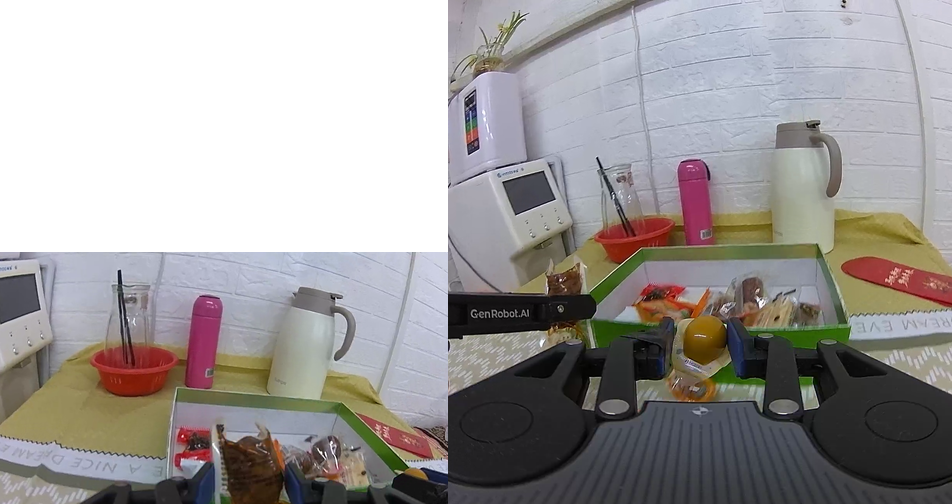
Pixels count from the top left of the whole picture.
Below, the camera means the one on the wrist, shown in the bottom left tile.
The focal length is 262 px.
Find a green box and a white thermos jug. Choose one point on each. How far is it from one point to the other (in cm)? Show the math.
Green box: pixel (364, 432), depth ~ 36.8 cm
White thermos jug: pixel (306, 345), depth ~ 52.6 cm
Difference in the image plane ~ 17.5 cm
Depth difference = 52.6 - 36.8 = 15.8 cm
Straight-line distance = sqrt(difference in the image plane**2 + depth difference**2) = sqrt(17.5**2 + 15.8**2) = 23.6 cm
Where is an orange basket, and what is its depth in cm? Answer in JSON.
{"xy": [133, 372], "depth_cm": 40.4}
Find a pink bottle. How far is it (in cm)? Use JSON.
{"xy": [202, 341], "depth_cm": 50.9}
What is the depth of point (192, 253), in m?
0.498
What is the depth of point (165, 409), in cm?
42.7
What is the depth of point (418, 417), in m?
0.843
